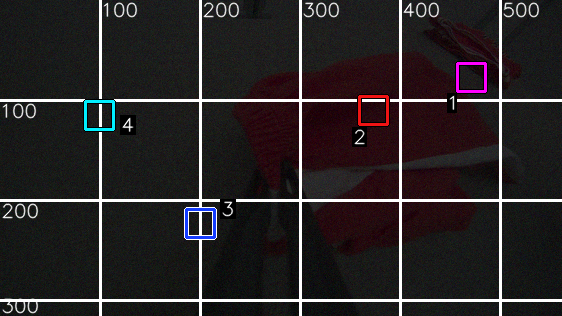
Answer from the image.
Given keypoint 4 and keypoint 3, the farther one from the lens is keypoint 4.
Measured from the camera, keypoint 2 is 15.7 centimetres away.
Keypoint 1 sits 35.1 centimetres from the camera.
